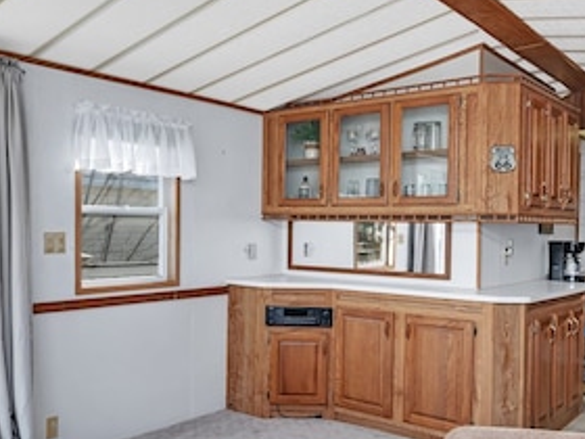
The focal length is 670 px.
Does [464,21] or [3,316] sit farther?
[464,21]

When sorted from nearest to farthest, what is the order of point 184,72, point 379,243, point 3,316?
point 3,316
point 184,72
point 379,243

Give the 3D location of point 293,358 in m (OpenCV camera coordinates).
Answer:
(-0.01, 0.94, 4.60)

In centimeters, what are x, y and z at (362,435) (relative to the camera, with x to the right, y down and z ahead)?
(41, 135, 430)

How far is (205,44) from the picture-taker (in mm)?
3610

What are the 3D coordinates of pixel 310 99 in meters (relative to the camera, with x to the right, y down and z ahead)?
(0.10, -0.87, 4.97)

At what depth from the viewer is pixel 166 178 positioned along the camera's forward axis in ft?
14.3

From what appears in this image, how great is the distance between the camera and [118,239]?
407cm

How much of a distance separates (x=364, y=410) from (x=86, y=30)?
2.93 metres

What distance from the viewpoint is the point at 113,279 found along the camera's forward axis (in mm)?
4011

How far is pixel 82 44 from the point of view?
3.29 m

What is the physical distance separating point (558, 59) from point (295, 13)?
214 cm

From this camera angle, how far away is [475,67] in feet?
14.7

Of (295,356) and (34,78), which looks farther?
(295,356)

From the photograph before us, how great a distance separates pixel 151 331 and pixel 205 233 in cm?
81

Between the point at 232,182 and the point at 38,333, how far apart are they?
74.5 inches

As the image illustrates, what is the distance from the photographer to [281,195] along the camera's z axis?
16.5ft

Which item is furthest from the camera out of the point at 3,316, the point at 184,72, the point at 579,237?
the point at 579,237

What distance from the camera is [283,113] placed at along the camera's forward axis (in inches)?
197

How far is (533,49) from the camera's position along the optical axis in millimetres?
4385

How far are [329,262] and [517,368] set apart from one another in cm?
153

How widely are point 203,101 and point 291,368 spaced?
191 cm
